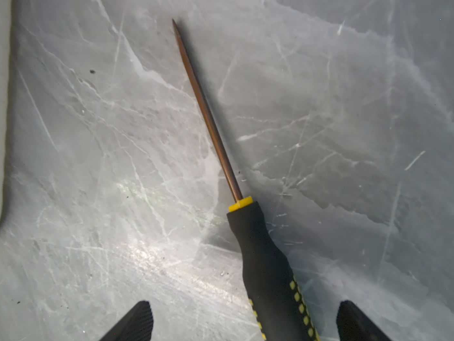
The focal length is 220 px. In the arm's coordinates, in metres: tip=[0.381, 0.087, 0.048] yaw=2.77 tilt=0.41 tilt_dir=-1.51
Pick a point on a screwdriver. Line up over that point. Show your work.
Screwdriver: pixel (291, 336)
Spot straight below the gripper: (251, 296)
Gap right in the picture ≈ 0.020 m
Gap up in the picture ≈ -0.016 m
Picture right, in the arm's axes = (cos(yaw), sin(yaw)) = (cos(2.77), sin(2.77)) = (-0.932, 0.363)
Picture up, in the arm's axes = (-sin(yaw), cos(yaw)) = (-0.363, -0.932)
Move = gap right × picture right + gap up × picture up = 0.020 × (-0.932, 0.363) + (-0.016) × (-0.363, -0.932) = (-0.013, 0.022) m
Target = tip + move = (0.381, 0.087) + (-0.013, 0.022) = (0.368, 0.109) m
Length of the move = √((-0.013)² + 0.022²) = 0.026 m
Lined up to begin with (within 0.02 m)? 0.026 ≥ 0.02, so no
